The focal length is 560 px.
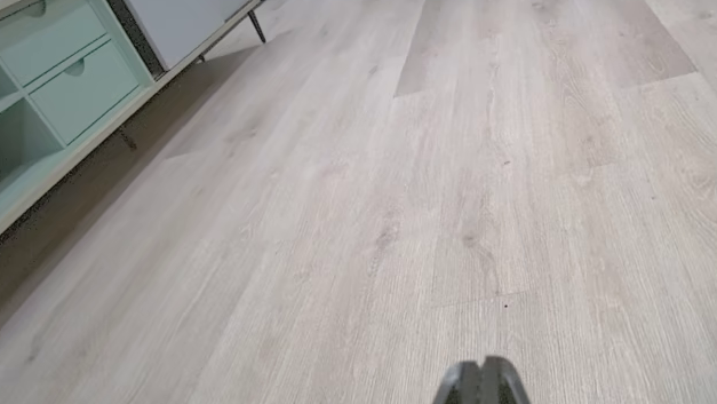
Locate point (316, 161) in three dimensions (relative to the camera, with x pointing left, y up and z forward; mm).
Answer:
(99, 94, 1505)

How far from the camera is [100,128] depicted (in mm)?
1738

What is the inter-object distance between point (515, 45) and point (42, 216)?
1.519 meters

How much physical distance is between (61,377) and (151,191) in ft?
2.436

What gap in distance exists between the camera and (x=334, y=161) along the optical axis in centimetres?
146.2

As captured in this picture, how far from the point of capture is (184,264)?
1.291m

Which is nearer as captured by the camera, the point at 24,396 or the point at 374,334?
the point at 374,334

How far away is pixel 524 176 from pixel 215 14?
1782 mm

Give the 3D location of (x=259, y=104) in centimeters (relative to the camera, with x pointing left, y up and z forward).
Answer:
(32.4, 32.0, 211.8)

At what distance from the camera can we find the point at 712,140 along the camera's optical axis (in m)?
0.935

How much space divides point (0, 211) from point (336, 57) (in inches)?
50.27

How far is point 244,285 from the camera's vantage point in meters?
1.126

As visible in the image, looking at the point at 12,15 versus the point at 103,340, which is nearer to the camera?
the point at 103,340

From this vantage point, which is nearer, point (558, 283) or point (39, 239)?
point (558, 283)

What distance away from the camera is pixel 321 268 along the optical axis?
3.514ft

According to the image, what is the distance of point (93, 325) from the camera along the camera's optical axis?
48.03 inches

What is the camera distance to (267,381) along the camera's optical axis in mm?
860

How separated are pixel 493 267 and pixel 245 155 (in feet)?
3.361

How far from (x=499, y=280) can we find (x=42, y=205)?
1.682m

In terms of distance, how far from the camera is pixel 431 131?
1413 mm

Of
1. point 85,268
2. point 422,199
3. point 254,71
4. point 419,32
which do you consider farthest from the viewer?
point 254,71

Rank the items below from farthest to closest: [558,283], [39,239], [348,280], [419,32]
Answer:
[419,32] → [39,239] → [348,280] → [558,283]

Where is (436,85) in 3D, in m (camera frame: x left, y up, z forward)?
(-0.224, 0.327, 1.674)
